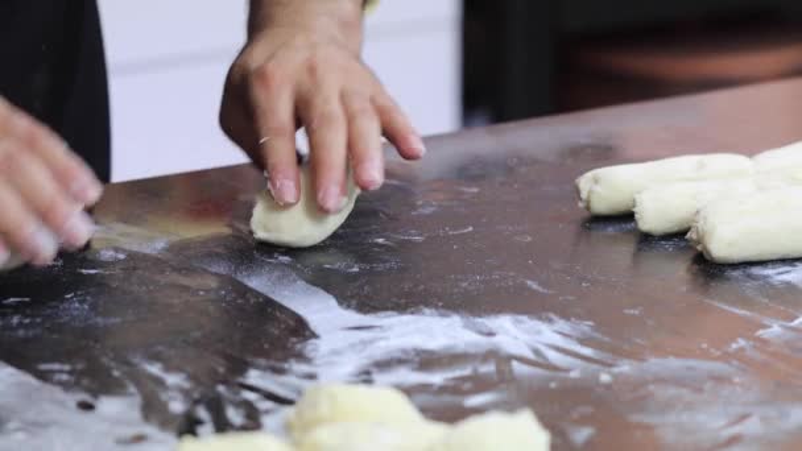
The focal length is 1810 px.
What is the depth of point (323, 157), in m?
1.092
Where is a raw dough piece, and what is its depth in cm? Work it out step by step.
Location: (650, 174)
Edges: (579, 194), (749, 158)
Apparent size = √((749 − 579)² + (194 − 158)²) = 174 px
Physical size ≈ 11.0 cm
Depth = focal length × physical size ÷ apparent size = 1810 × 11.0 ÷ 174 = 114.4 cm
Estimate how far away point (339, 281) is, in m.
1.040
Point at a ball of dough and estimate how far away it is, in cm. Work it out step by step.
Location: (350, 408)
Edges: (290, 413), (412, 404)
Apparent size = √((412 − 290)² + (413 − 404)²) = 122 px
Physical size ≈ 5.7 cm
Depth = focal length × physical size ÷ apparent size = 1810 × 5.7 ÷ 122 = 84.6 cm
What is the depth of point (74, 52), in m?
1.357
